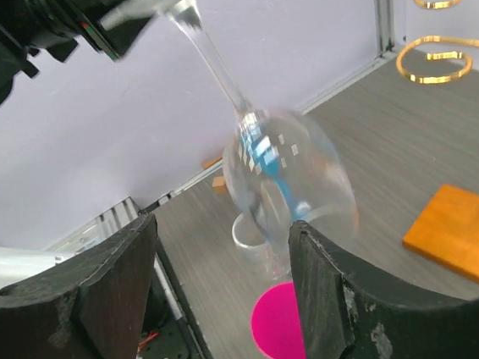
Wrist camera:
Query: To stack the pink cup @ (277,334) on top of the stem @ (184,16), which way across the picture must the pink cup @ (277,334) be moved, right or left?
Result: Left.
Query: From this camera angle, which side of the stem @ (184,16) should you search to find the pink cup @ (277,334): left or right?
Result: Right.
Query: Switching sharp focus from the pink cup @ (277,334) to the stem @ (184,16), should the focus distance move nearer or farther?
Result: Nearer.
